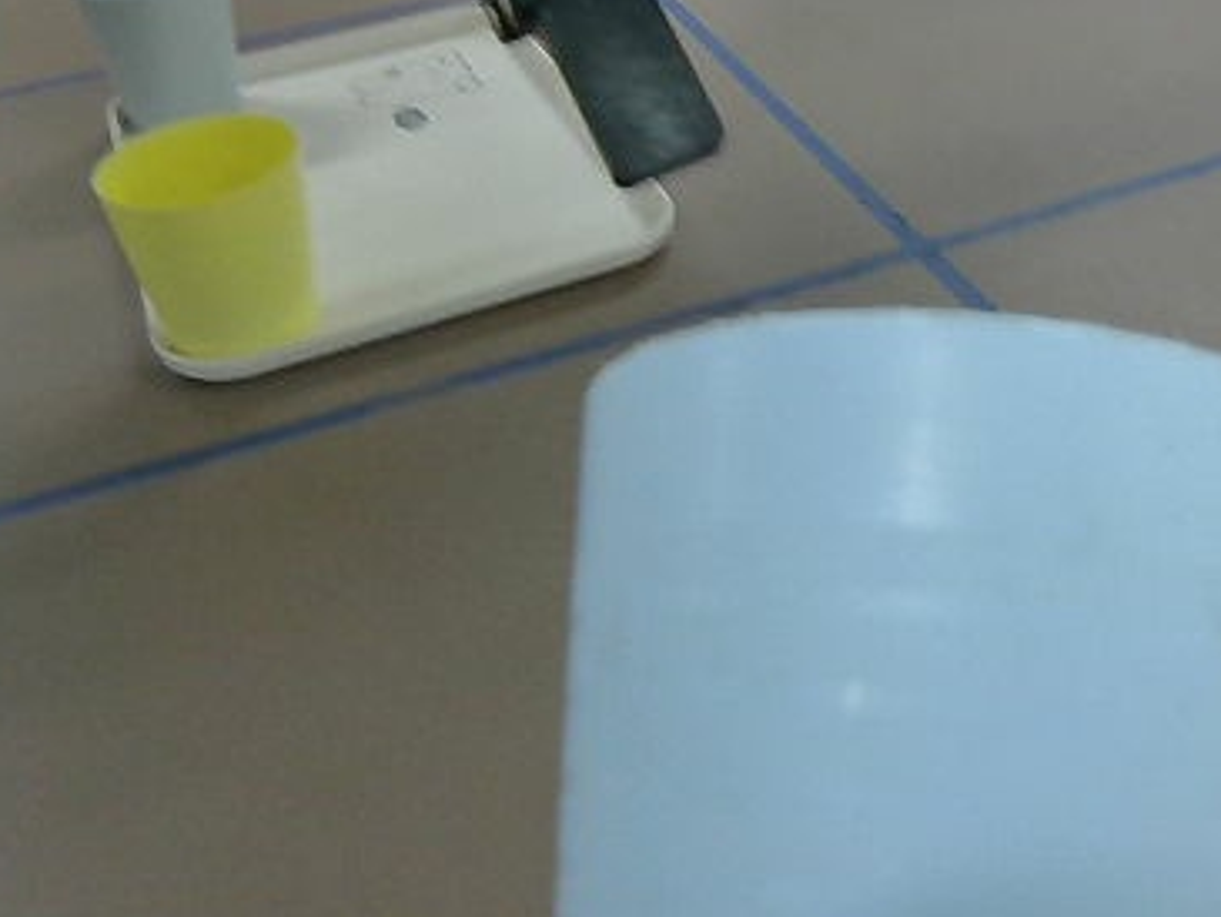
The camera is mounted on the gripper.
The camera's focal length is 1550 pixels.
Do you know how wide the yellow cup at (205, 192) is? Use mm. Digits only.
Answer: 66
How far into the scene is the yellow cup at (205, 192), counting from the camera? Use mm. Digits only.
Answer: 626
